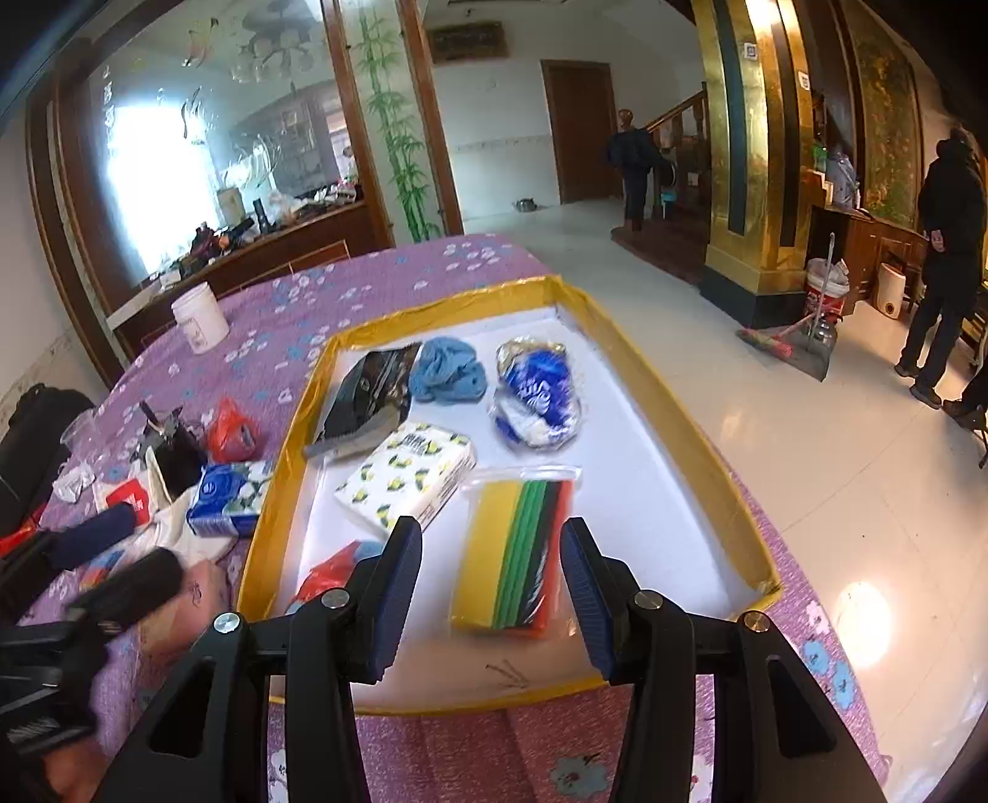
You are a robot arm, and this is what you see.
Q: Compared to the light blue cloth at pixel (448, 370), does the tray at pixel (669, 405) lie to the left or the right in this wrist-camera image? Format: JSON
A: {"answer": "right"}
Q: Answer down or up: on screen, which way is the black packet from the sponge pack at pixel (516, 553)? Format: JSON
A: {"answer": "up"}
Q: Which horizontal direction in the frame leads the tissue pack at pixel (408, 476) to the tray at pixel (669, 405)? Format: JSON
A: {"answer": "right"}
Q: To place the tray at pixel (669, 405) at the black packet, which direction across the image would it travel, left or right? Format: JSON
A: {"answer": "left"}
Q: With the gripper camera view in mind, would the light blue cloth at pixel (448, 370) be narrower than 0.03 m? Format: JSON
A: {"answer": false}
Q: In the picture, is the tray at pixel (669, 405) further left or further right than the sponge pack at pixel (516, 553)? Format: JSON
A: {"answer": "right"}
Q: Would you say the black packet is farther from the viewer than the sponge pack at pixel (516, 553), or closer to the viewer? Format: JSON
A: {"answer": "farther"}
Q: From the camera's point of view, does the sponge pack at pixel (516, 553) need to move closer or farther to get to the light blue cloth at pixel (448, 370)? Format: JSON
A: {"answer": "farther"}
